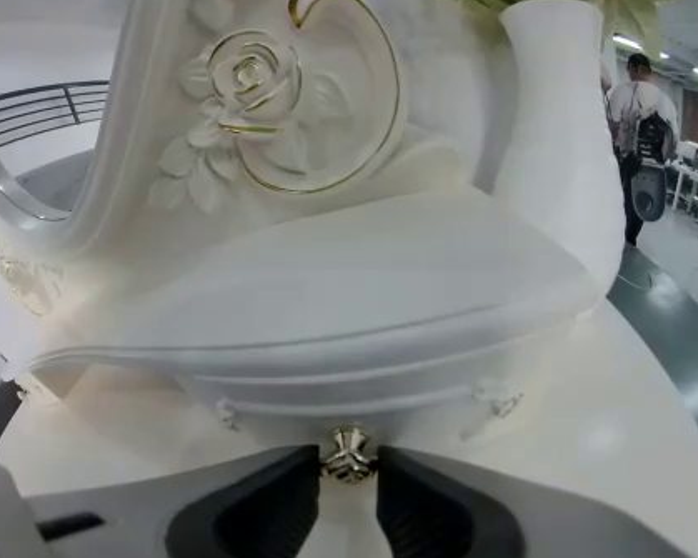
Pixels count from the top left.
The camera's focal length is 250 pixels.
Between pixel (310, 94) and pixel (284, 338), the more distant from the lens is pixel (310, 94).
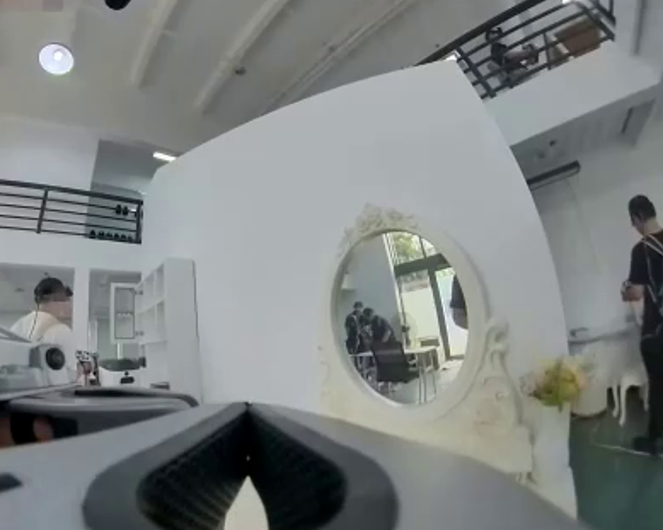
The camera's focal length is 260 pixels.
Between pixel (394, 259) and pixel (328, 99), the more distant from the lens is pixel (328, 99).
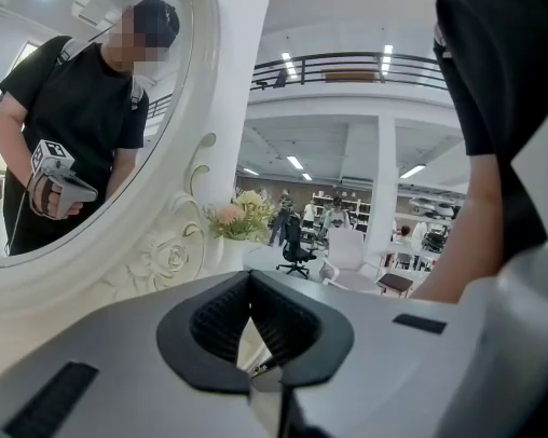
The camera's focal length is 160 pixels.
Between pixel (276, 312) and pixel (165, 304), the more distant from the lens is pixel (276, 312).
